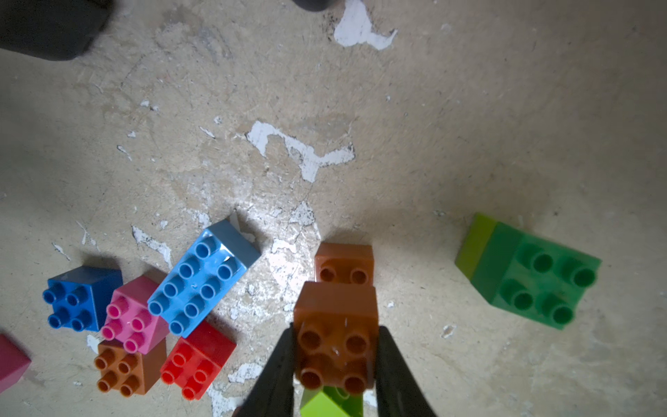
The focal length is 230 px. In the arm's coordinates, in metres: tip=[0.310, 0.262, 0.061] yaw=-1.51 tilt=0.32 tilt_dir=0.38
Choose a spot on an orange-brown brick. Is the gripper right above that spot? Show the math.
Orange-brown brick: pixel (335, 310)
Going straight down, the gripper lands at: (333, 341)
Error right in the image ≈ 0.001 m
Error up in the image ≈ 0.016 m
Image right, in the arm's axes = (cos(yaw), sin(yaw)) = (cos(-1.51), sin(-1.51)) = (0.061, -0.998)
Image up, in the arm's axes = (-sin(yaw), cos(yaw)) = (0.998, 0.061)
Move = error right × image right + error up × image up = 0.001 × (0.061, -0.998) + 0.016 × (0.998, 0.061) = (0.016, 0.000) m
Goal = tip + move = (0.310, 0.262) + (0.016, 0.000) = (0.326, 0.262) m
Length of the move = √(0.016² + 0.000²) = 0.016 m
Lined up (within 0.02 m)? 0.016 < 0.02, so yes
